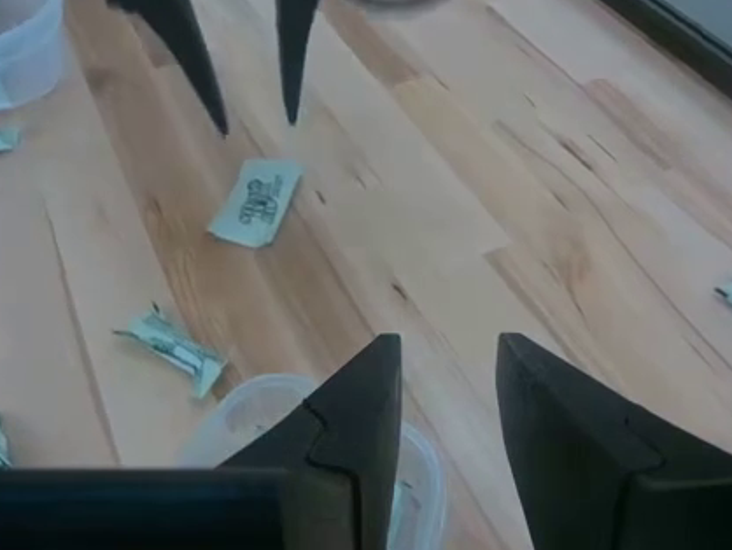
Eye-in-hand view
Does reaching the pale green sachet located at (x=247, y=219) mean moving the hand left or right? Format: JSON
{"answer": "left"}

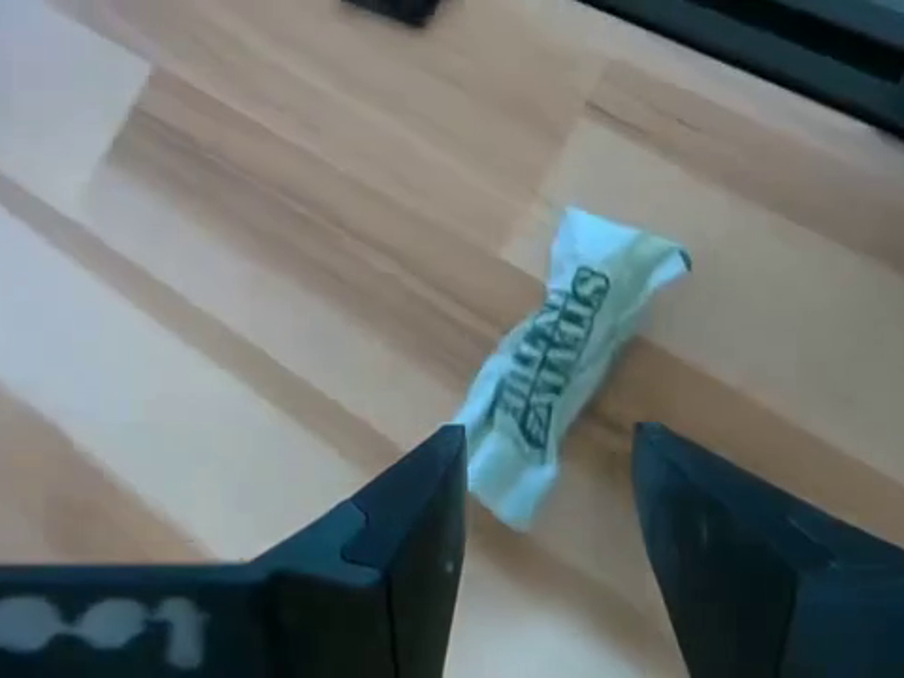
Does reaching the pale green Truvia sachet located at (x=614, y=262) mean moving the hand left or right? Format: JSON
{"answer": "right"}

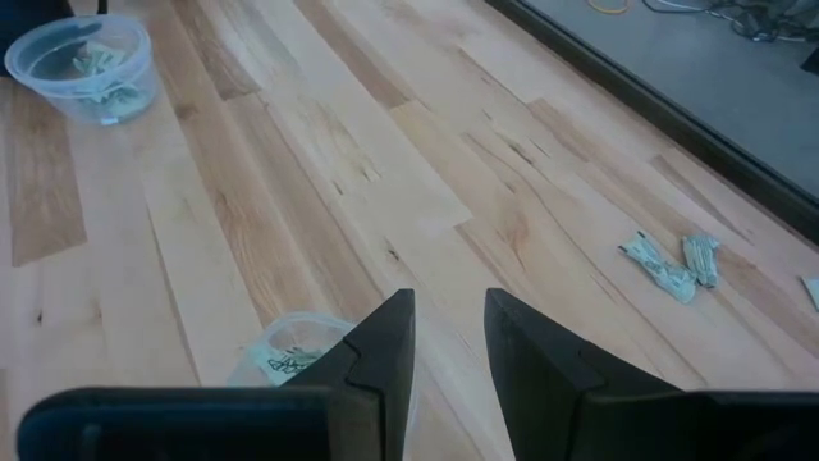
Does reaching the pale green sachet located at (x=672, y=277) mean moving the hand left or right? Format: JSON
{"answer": "right"}

